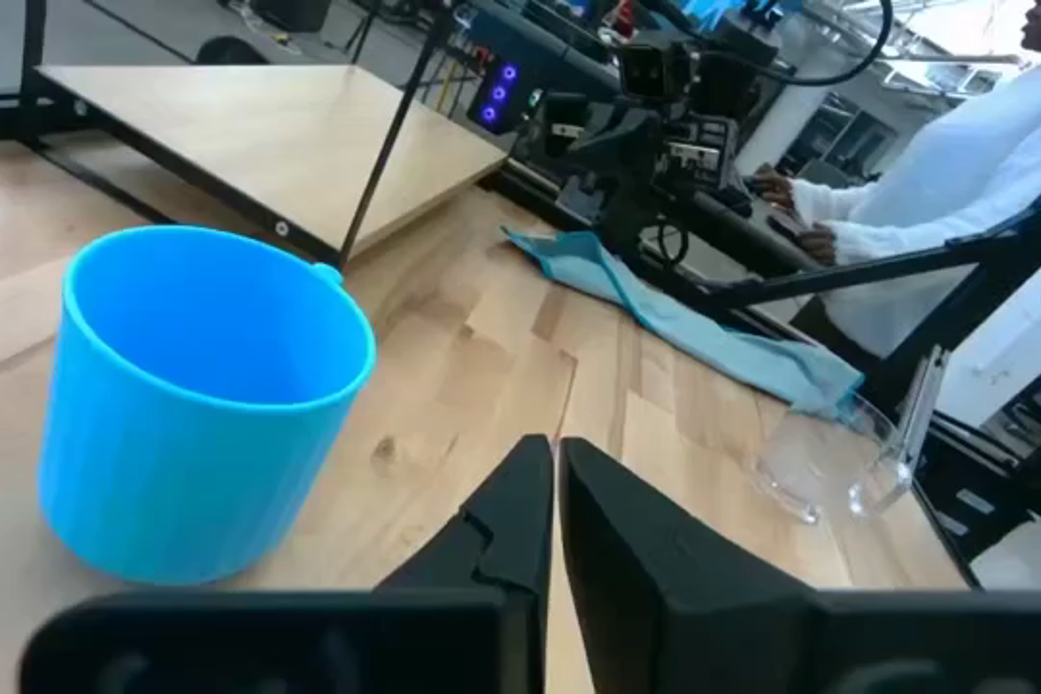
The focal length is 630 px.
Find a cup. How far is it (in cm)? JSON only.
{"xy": [187, 475], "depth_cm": 15.4}
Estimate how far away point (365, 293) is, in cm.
44.3
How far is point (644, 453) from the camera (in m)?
0.442
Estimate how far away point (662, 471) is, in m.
0.436
